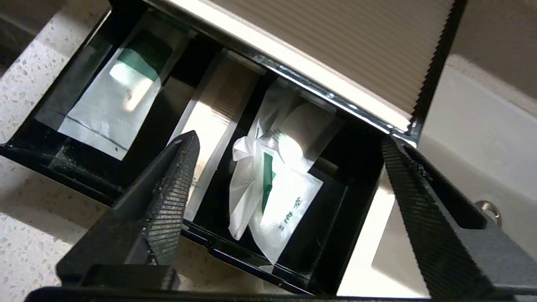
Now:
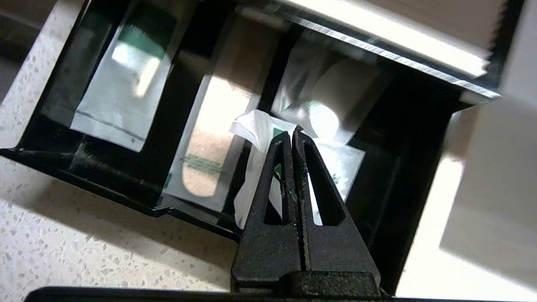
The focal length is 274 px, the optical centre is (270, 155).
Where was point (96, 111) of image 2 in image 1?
[86, 119]
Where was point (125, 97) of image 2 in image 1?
[115, 110]
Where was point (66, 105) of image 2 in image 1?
[59, 110]
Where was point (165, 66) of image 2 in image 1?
[156, 87]
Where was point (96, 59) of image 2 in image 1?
[92, 73]
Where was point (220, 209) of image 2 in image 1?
[191, 219]
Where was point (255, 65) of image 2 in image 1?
[235, 97]
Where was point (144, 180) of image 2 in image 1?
[121, 188]
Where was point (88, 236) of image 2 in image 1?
[56, 237]
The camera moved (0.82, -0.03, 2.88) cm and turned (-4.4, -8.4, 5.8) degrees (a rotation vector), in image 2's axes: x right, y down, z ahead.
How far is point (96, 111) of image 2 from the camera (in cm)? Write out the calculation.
Same point in image 1: (86, 119)
Lens distortion: small
With the camera's turn undone = (86, 119) rotated by (4.4, 8.4, -5.8) degrees = (134, 117)
Shift in x = 134 - 96 = 38 px
Pixels from centre = 134 - 270 = -136 px
Depth = (focal length · move right - pixels from centre · move ahead) / shift = (274 · 0.82 - (-136) · 2.88) / 38 = (224.68 - (-391.68)) / 38 = 616.36 / 38 = 16.2 cm
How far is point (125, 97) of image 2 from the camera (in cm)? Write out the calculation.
Same point in image 1: (115, 110)
Lens distortion: small
With the camera's turn undone = (115, 110) rotated by (4.4, 8.4, -5.8) degrees = (158, 105)
Shift in x = 158 - 125 = 33 px
Pixels from centre = 158 - 270 = -112 px
Depth = (focal length · move right - pixels from centre · move ahead) / shift = (274 · 0.82 - (-112) · 2.88) / 33 = (224.68 - (-322.56)) / 33 = 547.24 / 33 = 16.6 cm
